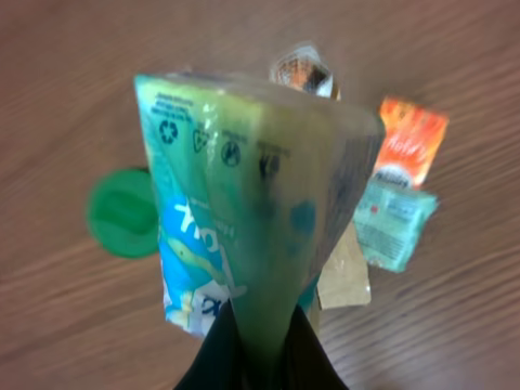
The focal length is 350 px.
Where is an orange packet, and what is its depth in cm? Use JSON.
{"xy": [414, 126], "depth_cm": 26.7}
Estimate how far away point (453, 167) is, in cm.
30.4
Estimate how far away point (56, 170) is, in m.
0.336
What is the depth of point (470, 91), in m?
0.296
